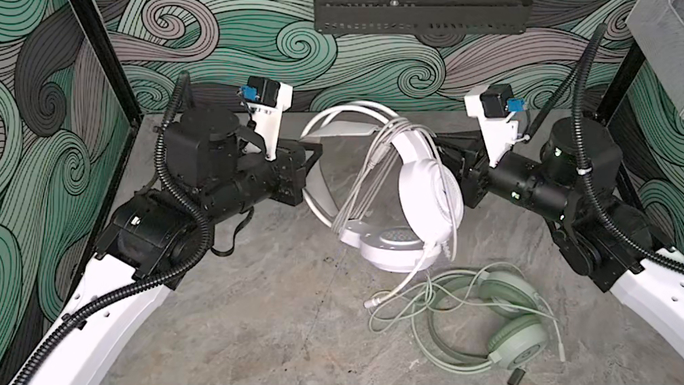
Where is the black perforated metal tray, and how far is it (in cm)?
(429, 5), 97.7 cm
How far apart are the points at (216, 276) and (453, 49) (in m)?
0.726
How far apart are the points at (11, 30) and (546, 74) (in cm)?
112.3
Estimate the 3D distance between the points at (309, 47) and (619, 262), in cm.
84.1
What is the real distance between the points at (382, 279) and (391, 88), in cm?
49.5
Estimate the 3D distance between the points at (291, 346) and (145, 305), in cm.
48.5
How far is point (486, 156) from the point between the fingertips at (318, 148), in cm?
21.8
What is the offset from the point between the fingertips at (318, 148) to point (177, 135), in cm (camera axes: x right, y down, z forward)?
-11.9, -1.0, -20.5
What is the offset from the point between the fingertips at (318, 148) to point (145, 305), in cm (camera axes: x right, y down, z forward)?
-14.2, 14.3, -22.4
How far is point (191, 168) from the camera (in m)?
0.462
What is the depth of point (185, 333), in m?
0.891
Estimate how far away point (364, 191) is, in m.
0.586
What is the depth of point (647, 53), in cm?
97.2
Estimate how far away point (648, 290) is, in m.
0.470
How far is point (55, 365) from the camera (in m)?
0.398
